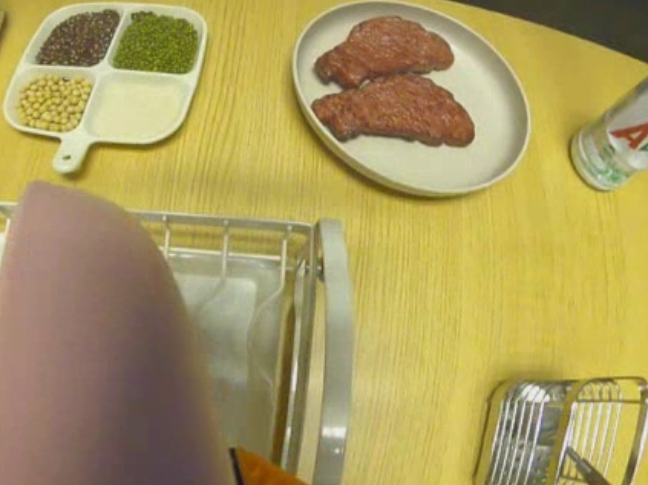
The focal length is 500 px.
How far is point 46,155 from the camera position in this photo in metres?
0.341

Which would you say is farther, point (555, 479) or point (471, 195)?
point (471, 195)

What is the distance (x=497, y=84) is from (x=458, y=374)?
283 millimetres

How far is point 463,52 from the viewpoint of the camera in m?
0.432

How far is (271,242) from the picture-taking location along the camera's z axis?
1.116ft

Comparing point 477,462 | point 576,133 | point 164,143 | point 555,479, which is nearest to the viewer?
point 555,479

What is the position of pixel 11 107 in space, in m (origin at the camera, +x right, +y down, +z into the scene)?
(-0.246, -0.133, 0.339)

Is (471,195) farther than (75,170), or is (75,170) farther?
(471,195)

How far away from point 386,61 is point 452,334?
0.254 meters

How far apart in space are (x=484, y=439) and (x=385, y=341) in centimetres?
11.1

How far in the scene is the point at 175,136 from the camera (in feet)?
1.204

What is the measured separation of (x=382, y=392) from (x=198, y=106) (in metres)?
0.284

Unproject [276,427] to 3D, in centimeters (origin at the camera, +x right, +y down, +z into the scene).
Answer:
(-2.5, 13.6, 30.1)

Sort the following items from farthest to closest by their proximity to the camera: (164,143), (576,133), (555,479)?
(576,133), (164,143), (555,479)

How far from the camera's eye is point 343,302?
214 mm

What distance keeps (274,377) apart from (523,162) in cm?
29.1

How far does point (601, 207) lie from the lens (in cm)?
41.2

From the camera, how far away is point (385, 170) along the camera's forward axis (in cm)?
37.8

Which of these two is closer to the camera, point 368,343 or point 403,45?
point 368,343

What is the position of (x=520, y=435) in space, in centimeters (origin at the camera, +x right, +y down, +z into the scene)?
(13.8, 13.9, 29.3)

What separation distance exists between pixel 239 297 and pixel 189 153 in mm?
134

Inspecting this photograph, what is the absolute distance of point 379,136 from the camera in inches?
15.28

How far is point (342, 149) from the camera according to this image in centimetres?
35.4
